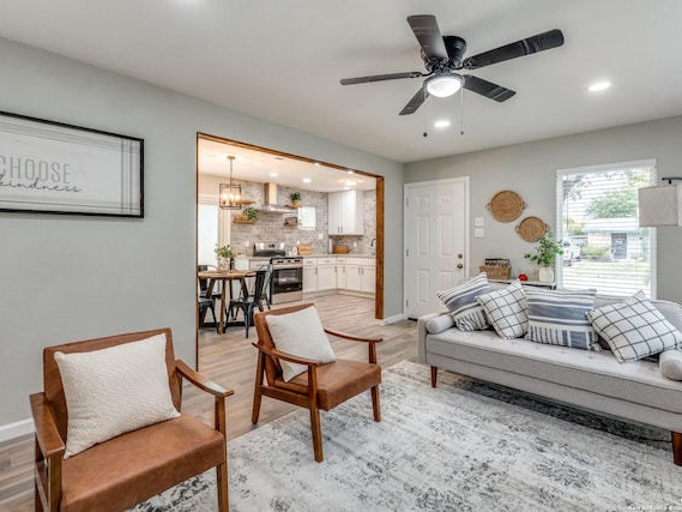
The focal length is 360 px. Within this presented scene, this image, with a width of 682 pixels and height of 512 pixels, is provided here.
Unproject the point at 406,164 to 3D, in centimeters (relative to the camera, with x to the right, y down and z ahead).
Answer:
(108, -149, 586)

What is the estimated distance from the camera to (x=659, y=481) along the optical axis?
1867mm

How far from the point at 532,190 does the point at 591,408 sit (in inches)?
119

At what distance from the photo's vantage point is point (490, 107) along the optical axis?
341 centimetres

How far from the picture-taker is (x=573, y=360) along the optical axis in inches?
96.2

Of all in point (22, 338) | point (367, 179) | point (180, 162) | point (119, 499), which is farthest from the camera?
point (367, 179)

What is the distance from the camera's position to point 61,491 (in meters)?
1.24

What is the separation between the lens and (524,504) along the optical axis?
1.73 meters

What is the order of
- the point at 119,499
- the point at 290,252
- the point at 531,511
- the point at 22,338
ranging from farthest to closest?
1. the point at 290,252
2. the point at 22,338
3. the point at 531,511
4. the point at 119,499

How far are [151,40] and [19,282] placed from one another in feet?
5.93

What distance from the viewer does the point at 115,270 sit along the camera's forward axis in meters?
2.81

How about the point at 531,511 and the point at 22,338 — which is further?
the point at 22,338

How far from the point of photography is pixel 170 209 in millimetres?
3130

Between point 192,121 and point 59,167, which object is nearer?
point 59,167

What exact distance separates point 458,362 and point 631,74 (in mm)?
2616

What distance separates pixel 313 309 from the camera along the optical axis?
2692 millimetres

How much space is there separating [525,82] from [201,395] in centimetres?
370

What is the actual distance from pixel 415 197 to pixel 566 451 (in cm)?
418

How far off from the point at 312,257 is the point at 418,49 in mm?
5909

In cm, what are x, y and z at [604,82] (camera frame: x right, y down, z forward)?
(212, -140, 286)

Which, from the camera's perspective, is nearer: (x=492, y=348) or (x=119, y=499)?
(x=119, y=499)

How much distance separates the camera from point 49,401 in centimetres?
160

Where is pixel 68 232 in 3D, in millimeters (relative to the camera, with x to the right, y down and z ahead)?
(-1930, -171, 2600)
